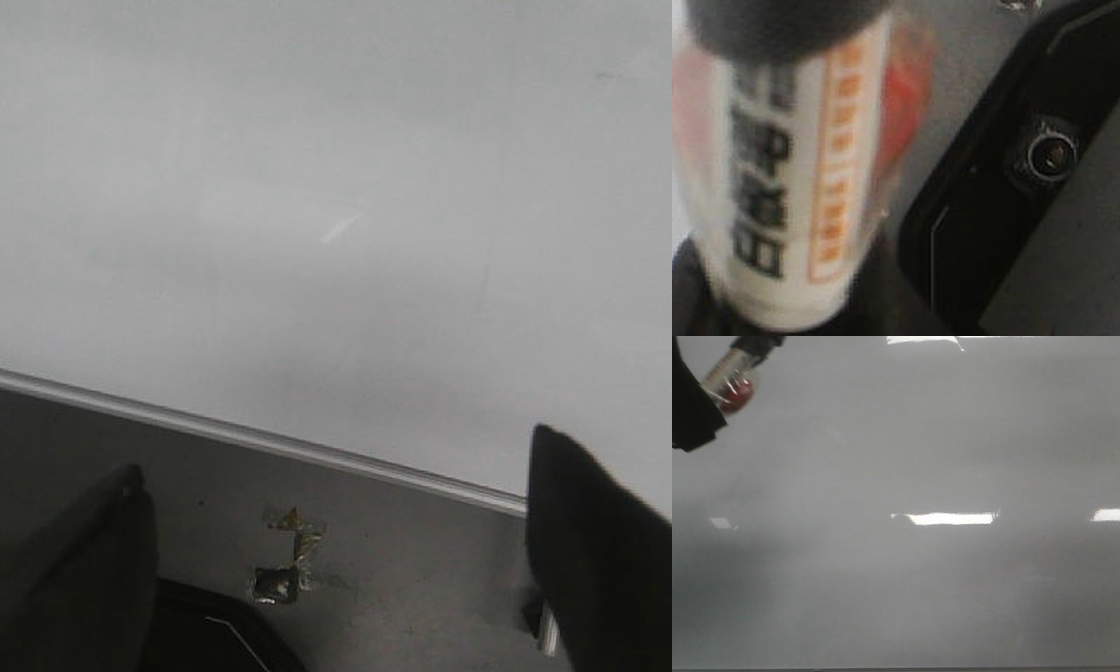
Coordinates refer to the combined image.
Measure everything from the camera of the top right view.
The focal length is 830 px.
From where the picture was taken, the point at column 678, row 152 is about 0.091 metres away.
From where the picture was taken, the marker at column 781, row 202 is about 0.084 metres away.
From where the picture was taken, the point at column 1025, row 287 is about 0.855 metres away.
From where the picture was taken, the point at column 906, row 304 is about 0.100 metres away.
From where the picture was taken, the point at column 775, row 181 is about 0.083 metres away.
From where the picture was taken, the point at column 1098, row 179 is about 0.847 metres away.
